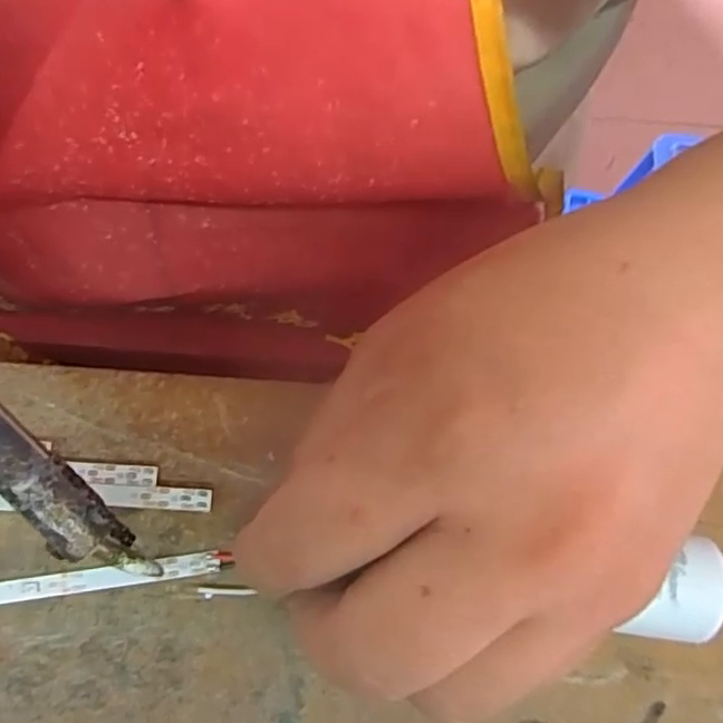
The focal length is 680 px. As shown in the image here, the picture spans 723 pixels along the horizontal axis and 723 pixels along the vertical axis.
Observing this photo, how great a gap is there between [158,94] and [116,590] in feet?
0.436

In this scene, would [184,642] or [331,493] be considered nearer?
[331,493]

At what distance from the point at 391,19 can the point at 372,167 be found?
0.039 m

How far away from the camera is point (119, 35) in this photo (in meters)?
0.162

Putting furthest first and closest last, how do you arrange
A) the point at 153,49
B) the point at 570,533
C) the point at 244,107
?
the point at 244,107, the point at 153,49, the point at 570,533

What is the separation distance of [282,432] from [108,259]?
0.084 m

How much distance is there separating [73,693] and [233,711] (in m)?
0.043

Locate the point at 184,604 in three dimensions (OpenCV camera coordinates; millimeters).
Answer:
(-50, 68, 179)

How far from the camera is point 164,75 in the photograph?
0.169m

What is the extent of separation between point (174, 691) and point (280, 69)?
167 millimetres

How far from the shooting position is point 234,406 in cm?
20.4

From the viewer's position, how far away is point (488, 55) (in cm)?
19.9

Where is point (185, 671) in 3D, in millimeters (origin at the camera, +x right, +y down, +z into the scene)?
(-48, 84, 172)

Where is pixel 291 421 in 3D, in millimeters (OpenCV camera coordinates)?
(-23, 19, 204)

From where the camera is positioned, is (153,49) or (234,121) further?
(234,121)

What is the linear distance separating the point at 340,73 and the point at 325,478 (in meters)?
0.116

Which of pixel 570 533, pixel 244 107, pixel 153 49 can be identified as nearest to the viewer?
pixel 570 533

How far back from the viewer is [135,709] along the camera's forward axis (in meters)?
0.166

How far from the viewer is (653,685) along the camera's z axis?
7.61 inches

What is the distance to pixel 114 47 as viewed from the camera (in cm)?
16.4

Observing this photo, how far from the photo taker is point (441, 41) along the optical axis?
0.194 meters

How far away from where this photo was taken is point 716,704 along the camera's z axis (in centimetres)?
19.4

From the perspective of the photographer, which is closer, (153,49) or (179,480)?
(153,49)
